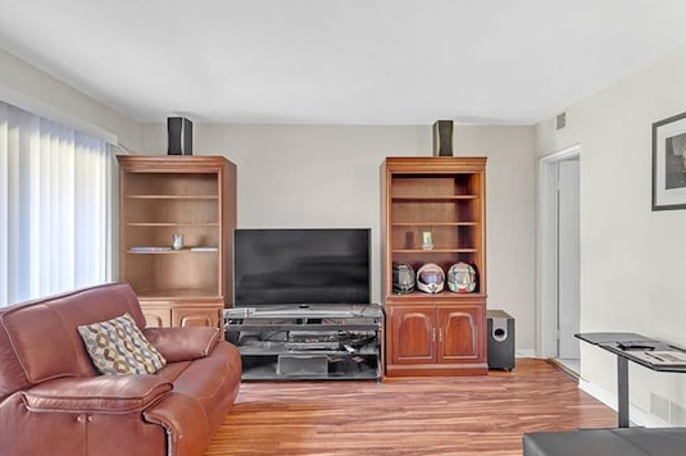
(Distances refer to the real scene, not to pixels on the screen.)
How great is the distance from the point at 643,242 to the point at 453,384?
6.14 feet

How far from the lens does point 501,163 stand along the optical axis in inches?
194

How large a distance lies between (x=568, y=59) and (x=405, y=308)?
236 cm

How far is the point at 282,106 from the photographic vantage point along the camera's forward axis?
412 centimetres

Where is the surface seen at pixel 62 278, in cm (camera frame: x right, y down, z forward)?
(-208, 38, 336)

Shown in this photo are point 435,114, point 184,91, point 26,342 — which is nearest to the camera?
point 26,342

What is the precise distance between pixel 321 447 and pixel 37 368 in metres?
1.64

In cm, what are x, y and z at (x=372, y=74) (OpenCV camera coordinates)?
(21, -107, 329)

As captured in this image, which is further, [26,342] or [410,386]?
[410,386]

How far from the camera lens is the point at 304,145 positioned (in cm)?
481

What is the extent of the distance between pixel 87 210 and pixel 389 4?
2.92 metres

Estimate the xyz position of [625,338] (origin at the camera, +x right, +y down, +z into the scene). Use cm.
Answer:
(180, 71, 296)

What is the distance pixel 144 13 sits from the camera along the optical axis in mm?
2359

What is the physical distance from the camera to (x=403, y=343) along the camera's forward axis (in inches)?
168

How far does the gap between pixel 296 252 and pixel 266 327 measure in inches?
29.7

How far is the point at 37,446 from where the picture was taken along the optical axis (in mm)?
2103

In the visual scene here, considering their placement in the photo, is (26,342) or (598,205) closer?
(26,342)

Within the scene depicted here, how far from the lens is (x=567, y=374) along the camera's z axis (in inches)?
170

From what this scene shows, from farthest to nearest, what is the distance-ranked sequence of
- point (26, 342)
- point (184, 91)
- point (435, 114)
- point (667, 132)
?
point (435, 114) → point (184, 91) → point (667, 132) → point (26, 342)

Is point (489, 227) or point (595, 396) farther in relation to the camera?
point (489, 227)

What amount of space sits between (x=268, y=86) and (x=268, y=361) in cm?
240

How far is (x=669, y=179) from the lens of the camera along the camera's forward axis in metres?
2.92

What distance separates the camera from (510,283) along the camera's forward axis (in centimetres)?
489
